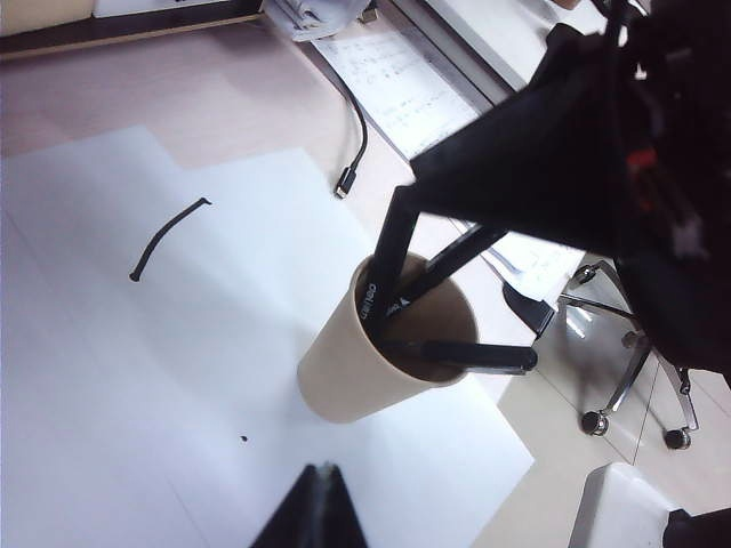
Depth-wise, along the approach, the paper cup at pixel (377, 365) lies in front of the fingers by 0.124 m.
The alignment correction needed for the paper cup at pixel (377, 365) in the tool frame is 0.009 m to the right and 0.073 m down.
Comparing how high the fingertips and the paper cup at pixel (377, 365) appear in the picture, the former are lower.
